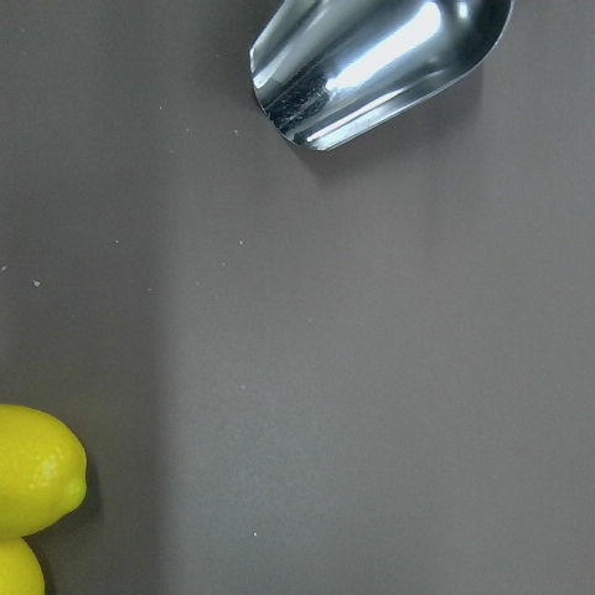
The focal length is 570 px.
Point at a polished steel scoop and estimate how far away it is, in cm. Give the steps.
Position in the image: (373, 62)
Edge pixels: (249, 75), (466, 75)
Apparent size = 466 − 249 = 217 px
Actual size ≈ 11.7 cm
Depth = focal length × actual size ÷ apparent size = 570 × 11.7 ÷ 217 = 30.7 cm
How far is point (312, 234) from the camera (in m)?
0.339
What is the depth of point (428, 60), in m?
0.308
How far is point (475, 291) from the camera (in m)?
0.351
